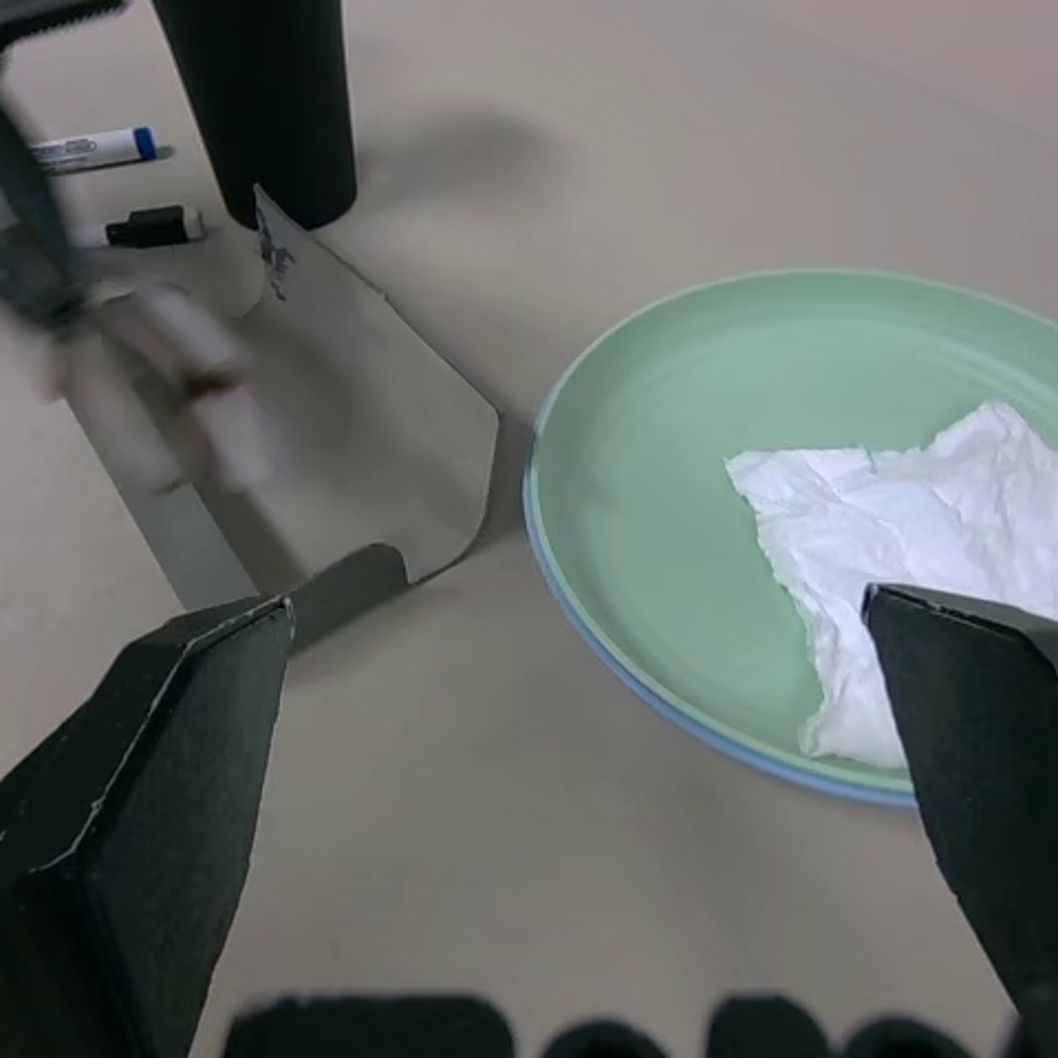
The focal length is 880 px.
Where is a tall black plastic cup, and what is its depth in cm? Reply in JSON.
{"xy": [261, 100], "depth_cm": 34.2}
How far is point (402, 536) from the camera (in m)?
0.284
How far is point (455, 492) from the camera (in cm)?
29.3
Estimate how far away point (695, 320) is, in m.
0.307
